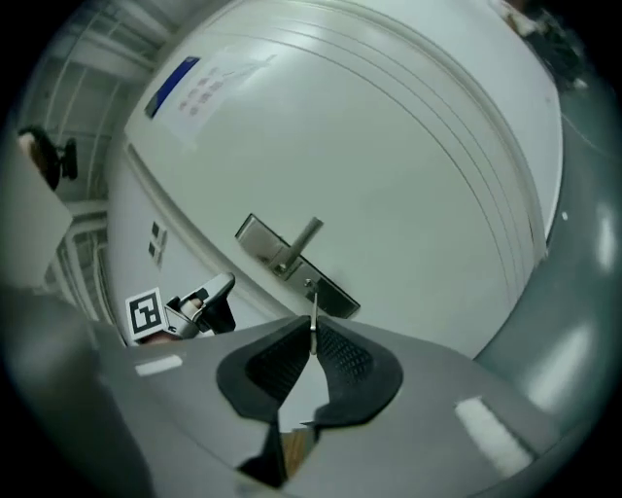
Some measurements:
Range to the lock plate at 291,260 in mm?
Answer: 313 mm
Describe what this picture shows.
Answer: A wide, rounded view shows a gripper with black fingers holding a thin object in front of a pale door with a lever handle and a lock plate.
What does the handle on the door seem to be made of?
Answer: The door handle seems to be made of metal.
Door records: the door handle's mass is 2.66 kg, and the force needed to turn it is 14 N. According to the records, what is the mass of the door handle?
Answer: The door handle's mass is 2.66 kg.
